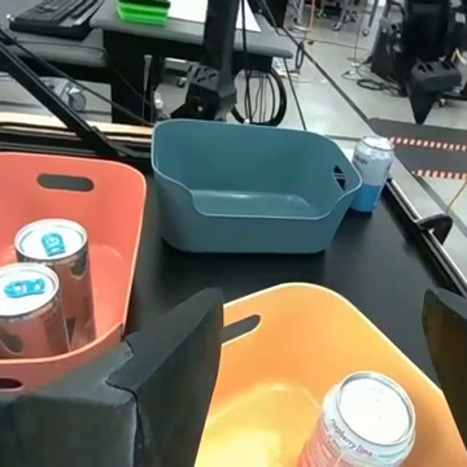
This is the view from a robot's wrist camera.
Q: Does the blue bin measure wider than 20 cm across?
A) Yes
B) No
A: A
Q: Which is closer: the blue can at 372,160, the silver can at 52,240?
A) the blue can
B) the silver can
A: B
